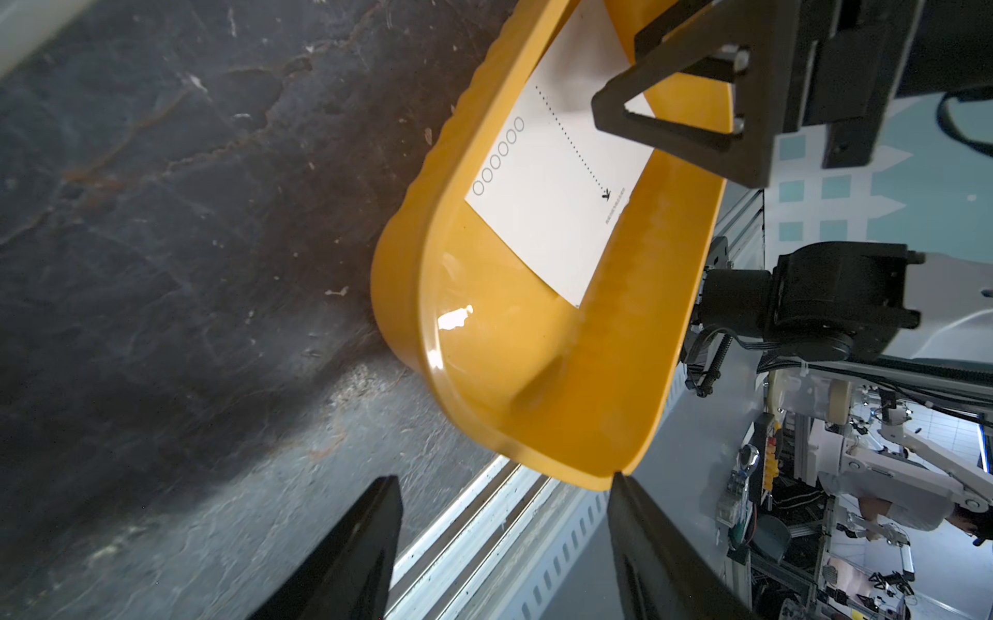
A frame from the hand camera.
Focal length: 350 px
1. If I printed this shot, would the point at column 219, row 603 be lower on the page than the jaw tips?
Yep
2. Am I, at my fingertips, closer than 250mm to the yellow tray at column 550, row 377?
Yep
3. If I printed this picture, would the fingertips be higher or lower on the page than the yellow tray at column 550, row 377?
Lower
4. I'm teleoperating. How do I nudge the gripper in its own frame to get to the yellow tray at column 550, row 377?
Right 29mm; down 43mm; forward 102mm
